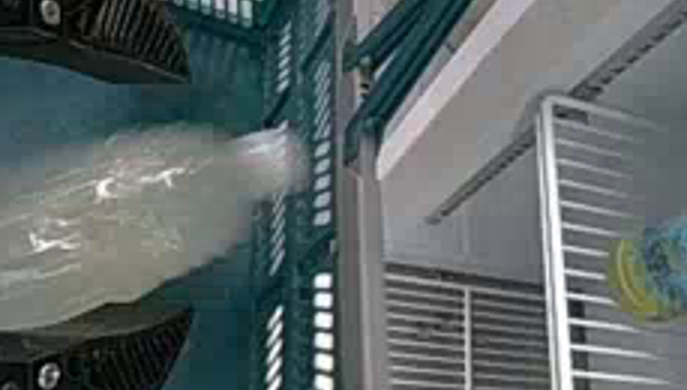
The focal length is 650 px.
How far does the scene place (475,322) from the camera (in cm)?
88.1

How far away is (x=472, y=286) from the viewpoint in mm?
893

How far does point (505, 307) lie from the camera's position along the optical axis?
0.902m

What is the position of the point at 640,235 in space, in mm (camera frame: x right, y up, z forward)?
(199, -27, 419)

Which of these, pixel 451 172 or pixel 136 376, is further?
pixel 451 172

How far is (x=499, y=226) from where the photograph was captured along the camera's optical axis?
0.714 meters

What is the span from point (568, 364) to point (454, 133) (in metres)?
0.223

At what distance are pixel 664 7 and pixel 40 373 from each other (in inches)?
15.68

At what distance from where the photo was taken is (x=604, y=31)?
41.7cm

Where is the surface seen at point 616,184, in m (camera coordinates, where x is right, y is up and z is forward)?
(0.217, 0.008, 0.499)

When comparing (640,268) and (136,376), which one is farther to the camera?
(640,268)

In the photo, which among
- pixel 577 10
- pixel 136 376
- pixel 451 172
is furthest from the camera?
pixel 451 172

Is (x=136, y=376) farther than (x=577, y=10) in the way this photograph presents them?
No

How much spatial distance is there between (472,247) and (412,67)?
55.9 cm

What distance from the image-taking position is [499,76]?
473mm

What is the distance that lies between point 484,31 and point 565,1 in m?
0.074

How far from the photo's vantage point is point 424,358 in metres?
0.840

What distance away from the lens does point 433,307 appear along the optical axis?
2.848 feet

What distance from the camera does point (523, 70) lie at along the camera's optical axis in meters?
0.463

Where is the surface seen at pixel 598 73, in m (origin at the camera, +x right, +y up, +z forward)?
(0.185, 0.088, 0.457)

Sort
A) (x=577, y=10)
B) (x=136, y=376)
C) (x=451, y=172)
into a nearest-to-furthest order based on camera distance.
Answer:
(x=136, y=376) → (x=577, y=10) → (x=451, y=172)

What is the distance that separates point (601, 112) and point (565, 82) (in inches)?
1.72

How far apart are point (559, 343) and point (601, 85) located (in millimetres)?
197
